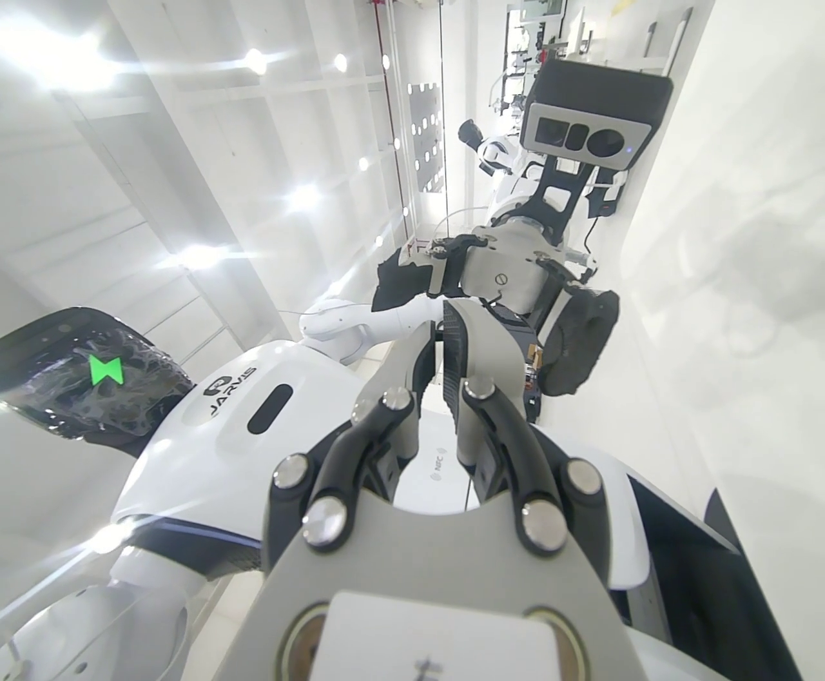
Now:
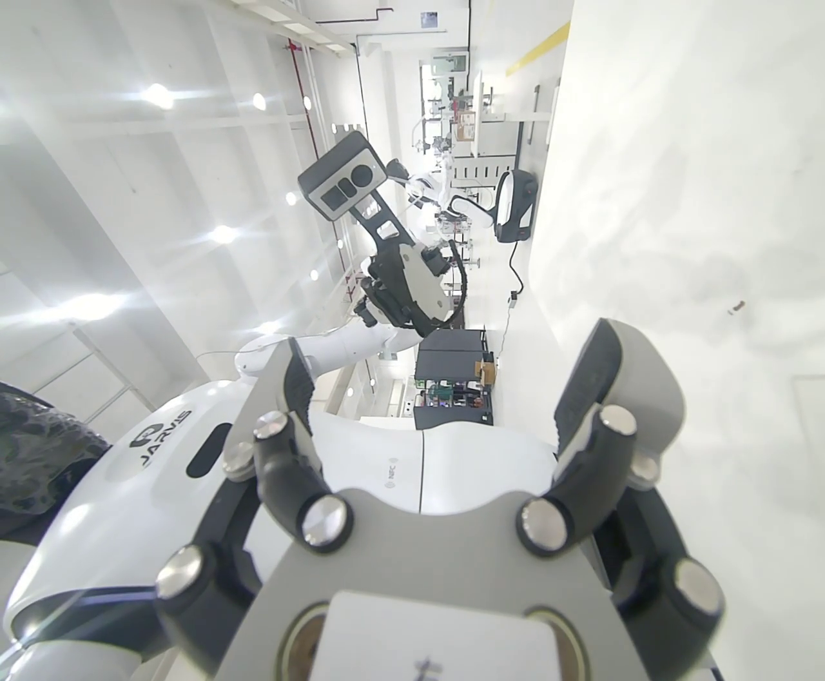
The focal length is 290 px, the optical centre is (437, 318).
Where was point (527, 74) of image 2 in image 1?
[640, 11]
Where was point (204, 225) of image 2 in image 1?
[288, 188]
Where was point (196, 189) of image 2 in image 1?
[282, 153]
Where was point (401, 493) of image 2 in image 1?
[446, 488]
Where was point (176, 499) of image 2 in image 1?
[236, 451]
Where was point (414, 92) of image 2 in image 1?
[497, 43]
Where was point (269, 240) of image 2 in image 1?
[341, 205]
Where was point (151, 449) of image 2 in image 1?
[219, 400]
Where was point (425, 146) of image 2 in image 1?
[503, 105]
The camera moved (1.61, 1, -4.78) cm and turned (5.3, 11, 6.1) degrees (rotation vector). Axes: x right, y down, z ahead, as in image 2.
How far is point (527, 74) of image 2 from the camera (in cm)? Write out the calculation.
Match in image 1: (640, 11)
Lens distortion: small
With the camera's turn undone = (640, 11) rotated by (-5.3, -11, -6.1) degrees = (528, 73)
Parallax in x = 528 - 527 = 1 px, too small to triangulate
Depth: about 298.3 cm
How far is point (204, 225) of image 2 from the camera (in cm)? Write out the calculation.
Match in image 1: (288, 188)
Lens distortion: small
With the camera's turn undone = (288, 188) rotated by (-5.3, -11, -6.1) degrees = (203, 225)
Parallax in x = 203 - 204 = -1 px, too small to triangulate
Depth: about 431.7 cm
